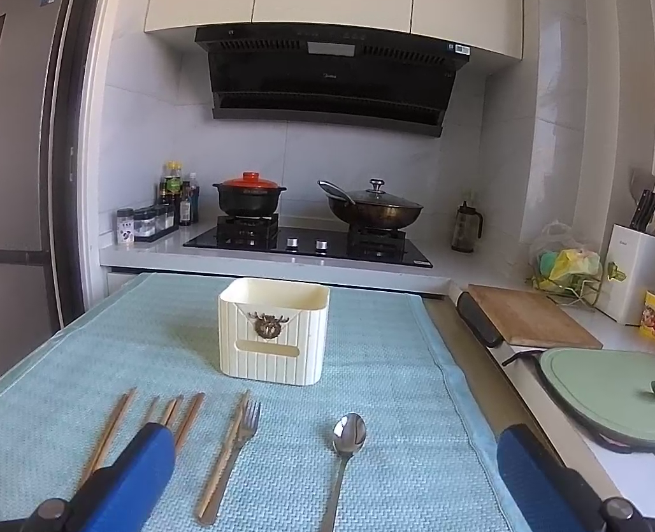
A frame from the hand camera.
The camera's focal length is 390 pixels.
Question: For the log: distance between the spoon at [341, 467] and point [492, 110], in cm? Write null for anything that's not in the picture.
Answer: From the spoon at [341, 467] to point [492, 110] it is 142.2 centimetres.

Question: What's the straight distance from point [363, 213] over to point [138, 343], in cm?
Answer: The distance of point [363, 213] from point [138, 343] is about 77.0 centimetres.

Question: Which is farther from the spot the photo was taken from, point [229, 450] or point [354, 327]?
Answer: Checking point [229, 450] against point [354, 327], the farther from the camera turns out to be point [354, 327].

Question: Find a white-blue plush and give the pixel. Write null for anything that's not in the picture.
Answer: null

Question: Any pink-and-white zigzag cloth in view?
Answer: nope

